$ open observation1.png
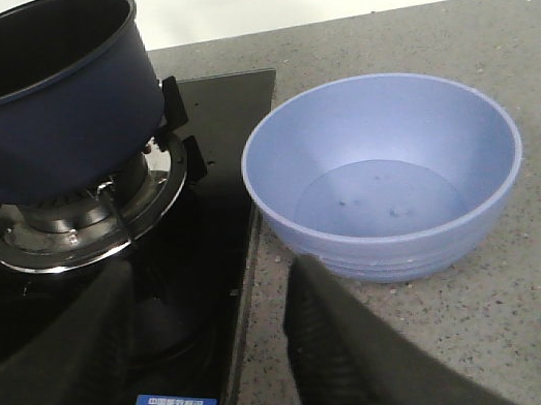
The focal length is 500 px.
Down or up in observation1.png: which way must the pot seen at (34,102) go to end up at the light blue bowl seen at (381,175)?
down

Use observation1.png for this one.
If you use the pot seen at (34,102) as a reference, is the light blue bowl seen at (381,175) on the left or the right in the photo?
right

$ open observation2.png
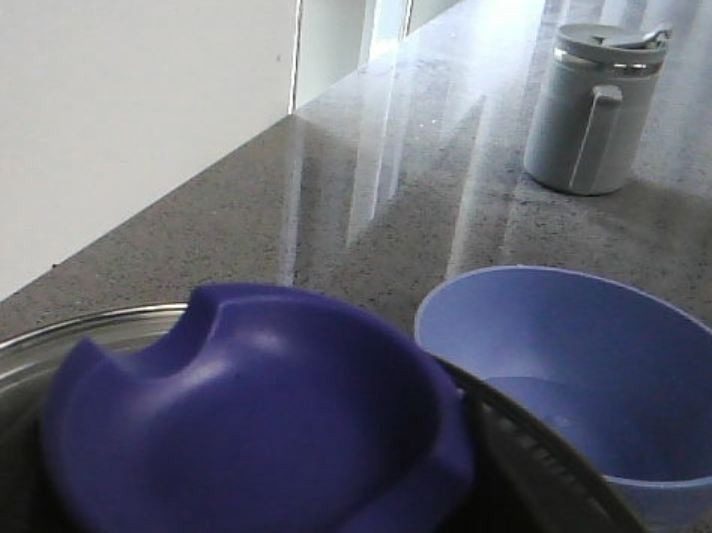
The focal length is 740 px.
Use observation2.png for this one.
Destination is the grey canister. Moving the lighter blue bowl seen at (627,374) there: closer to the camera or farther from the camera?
farther

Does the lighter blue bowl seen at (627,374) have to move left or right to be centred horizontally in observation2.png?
left

